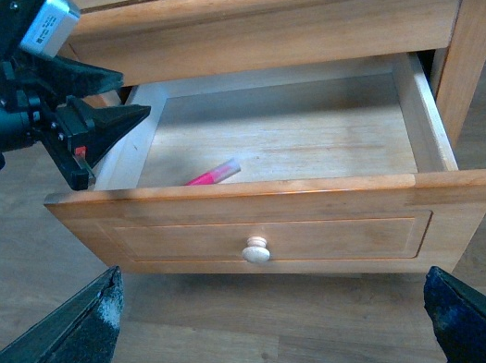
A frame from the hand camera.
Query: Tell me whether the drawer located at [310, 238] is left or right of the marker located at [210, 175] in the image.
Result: right
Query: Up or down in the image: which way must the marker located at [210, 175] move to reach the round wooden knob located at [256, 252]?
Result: down
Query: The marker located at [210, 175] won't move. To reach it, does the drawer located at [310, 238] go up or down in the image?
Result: up
